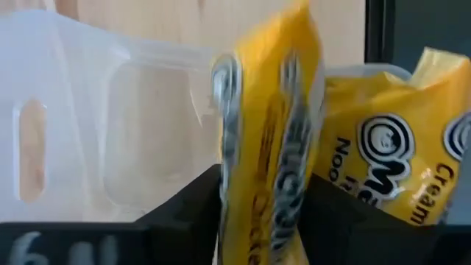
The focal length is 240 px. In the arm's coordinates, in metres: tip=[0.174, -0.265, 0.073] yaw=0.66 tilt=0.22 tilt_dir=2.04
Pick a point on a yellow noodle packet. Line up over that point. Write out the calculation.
Yellow noodle packet: at (268, 132)
Going straight down, the gripper lands at: (259, 176)
Offset right in the picture ≈ -0.002 m
Offset up in the picture ≈ 0.025 m
Picture right, in the arm's axes = (cos(yaw), sin(yaw)) = (cos(0.66), sin(0.66)) = (0.790, 0.613)
Picture up, in the arm's axes = (-sin(yaw), cos(yaw)) = (-0.613, 0.790)
Move = offset right · picture right + offset up · picture up = -0.002 · (0.790, 0.613) + 0.025 · (-0.613, 0.790) = (-0.017, 0.019) m
Target = tip + move = (0.174, -0.265) + (-0.017, 0.019) = (0.157, -0.246) m
Distance to move = √((-0.017)² + 0.019²) = 0.025 m
Lined up already (within 0.02 m)? 0.025 ≥ 0.02, so no
